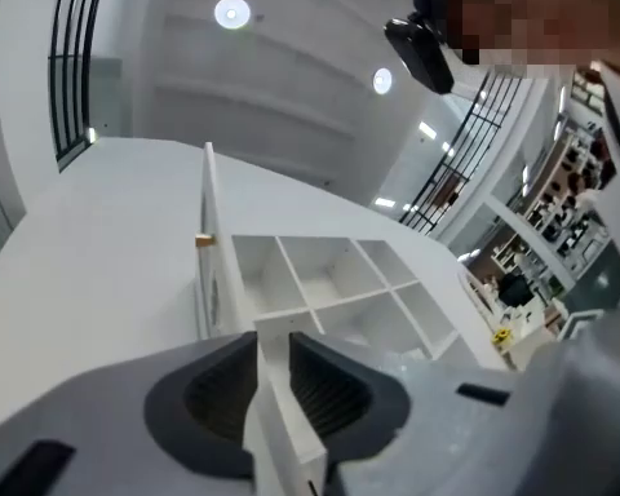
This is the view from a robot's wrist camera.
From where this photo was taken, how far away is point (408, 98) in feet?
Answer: 14.5 feet
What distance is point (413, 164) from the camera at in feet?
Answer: 19.3 feet
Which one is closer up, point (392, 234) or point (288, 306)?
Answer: Point (288, 306)
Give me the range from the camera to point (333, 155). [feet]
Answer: 18.8 feet
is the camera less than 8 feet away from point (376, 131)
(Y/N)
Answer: N
